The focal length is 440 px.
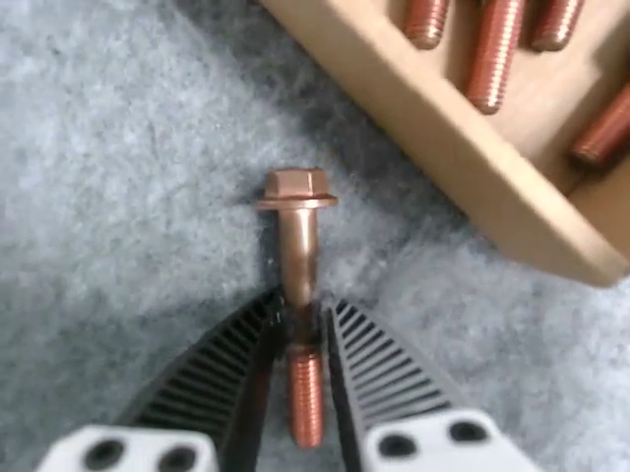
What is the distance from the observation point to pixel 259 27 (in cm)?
10.6

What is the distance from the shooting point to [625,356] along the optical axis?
0.116 meters

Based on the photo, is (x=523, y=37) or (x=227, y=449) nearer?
(x=227, y=449)

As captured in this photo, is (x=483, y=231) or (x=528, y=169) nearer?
(x=528, y=169)

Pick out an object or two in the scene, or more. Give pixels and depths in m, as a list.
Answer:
- cardboard box (463, 147): 0.075 m
- bolt (297, 237): 0.104 m

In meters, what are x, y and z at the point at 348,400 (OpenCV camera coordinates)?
(0.007, 0.031, 0.085)

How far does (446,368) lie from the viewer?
115mm

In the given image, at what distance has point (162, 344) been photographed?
4.43 inches

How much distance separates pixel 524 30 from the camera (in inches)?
4.26

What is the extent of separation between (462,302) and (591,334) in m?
0.035

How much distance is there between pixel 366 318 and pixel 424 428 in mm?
36

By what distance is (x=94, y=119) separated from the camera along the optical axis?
10.7 cm

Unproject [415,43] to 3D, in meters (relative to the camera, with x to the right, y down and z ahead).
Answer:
(0.024, -0.046, 0.104)

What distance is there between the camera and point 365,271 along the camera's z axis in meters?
0.112

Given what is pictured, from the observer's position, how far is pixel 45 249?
0.359 ft

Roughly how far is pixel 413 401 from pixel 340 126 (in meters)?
0.064

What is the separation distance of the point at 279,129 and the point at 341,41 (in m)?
0.032

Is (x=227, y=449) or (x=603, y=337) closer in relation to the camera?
(x=227, y=449)
